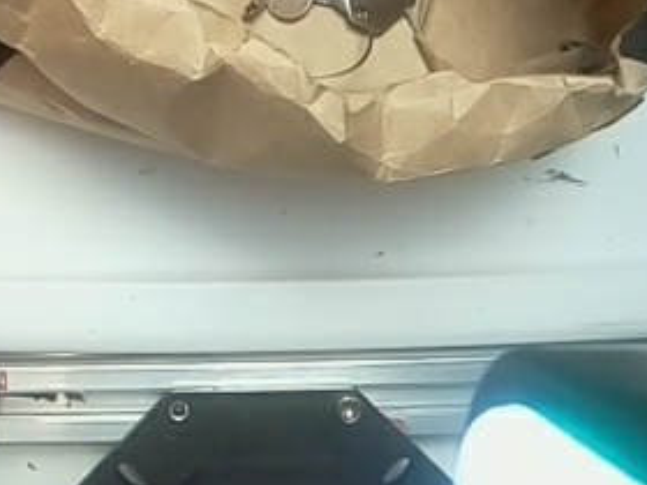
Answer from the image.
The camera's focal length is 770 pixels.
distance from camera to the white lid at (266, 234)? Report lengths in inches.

The white lid at (266, 234) appears at a camera distance of 11.3 inches.

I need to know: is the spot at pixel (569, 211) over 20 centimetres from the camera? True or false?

true

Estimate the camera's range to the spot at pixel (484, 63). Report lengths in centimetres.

The spot at pixel (484, 63) sits 30.4 centimetres from the camera.

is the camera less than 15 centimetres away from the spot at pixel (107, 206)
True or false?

false

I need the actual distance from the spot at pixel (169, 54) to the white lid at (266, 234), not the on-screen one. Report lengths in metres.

The estimated distance from the white lid at (266, 234) to the spot at pixel (169, 54) is 0.121 metres.

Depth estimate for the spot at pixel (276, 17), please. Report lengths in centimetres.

Seen from the camera, the spot at pixel (276, 17) lies at a depth of 29.1 centimetres.

